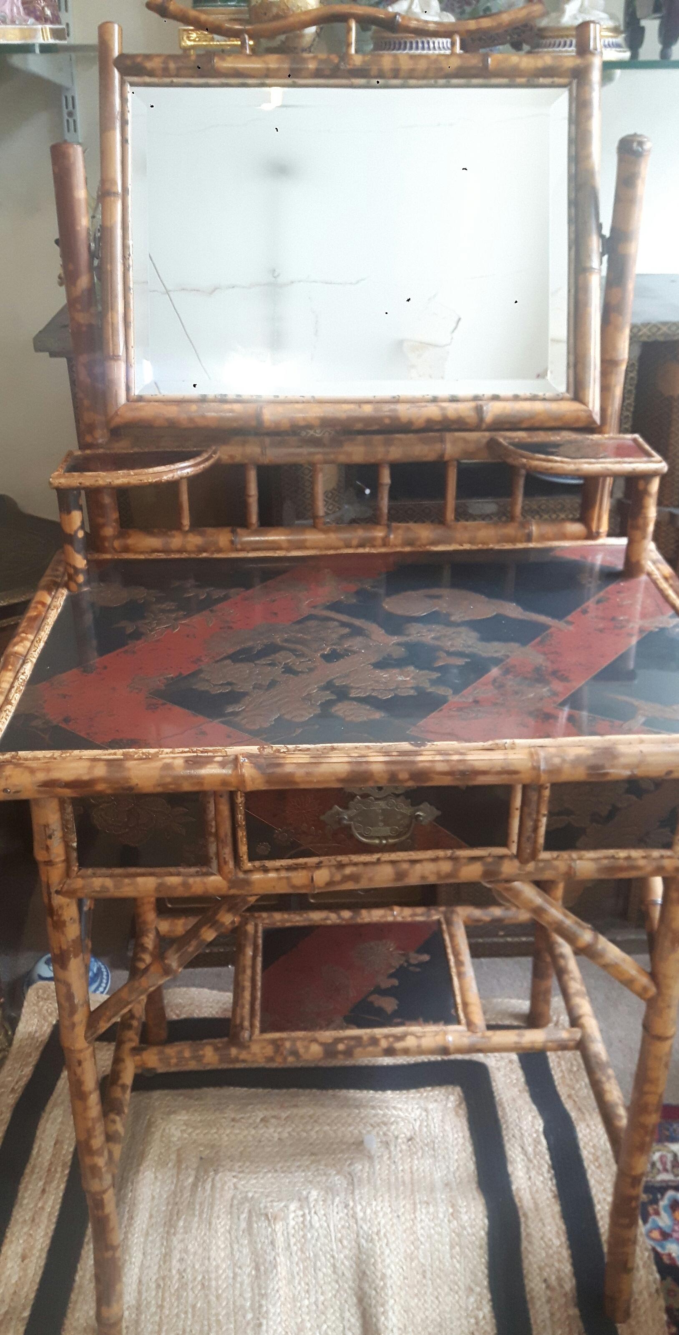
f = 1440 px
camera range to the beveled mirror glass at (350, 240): 1.6m.
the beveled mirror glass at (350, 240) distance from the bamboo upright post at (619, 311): 0.3m.
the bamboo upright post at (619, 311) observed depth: 1.6m.
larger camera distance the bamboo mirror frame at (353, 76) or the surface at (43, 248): The surface at (43, 248).
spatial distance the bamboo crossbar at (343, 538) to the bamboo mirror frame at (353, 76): 0.5m.
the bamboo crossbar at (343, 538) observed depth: 1.6m.
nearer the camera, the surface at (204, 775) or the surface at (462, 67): The surface at (204, 775).
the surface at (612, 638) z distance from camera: 1.4m.
